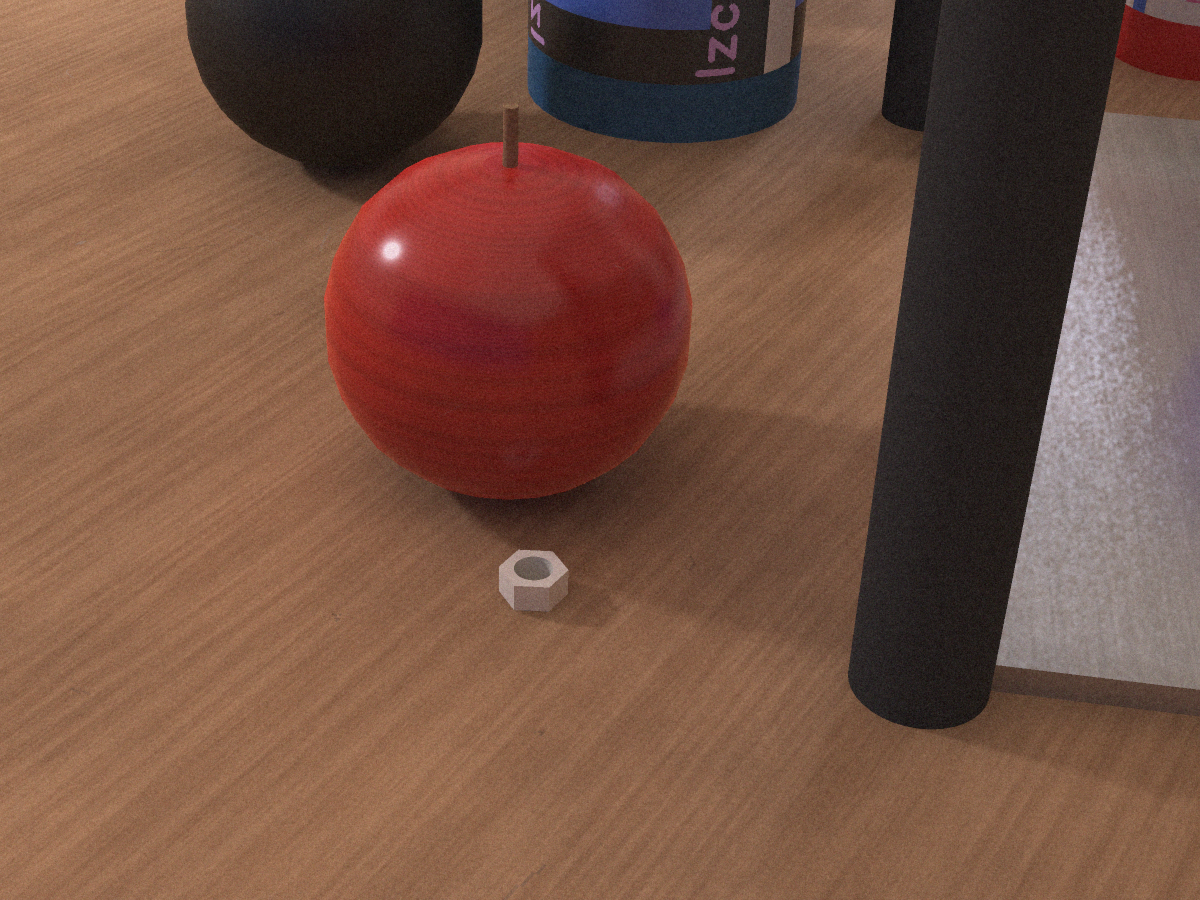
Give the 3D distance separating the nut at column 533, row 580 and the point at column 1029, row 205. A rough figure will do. 104 mm
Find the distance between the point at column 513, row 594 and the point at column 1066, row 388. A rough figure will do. 121 mm
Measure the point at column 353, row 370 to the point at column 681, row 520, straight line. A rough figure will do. 62 mm
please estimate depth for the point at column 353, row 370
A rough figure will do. 296 mm
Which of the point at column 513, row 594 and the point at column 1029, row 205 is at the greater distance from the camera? the point at column 513, row 594
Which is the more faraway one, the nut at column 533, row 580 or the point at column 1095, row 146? the nut at column 533, row 580
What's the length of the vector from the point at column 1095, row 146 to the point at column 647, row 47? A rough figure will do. 221 mm
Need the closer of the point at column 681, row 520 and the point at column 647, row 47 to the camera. the point at column 681, row 520
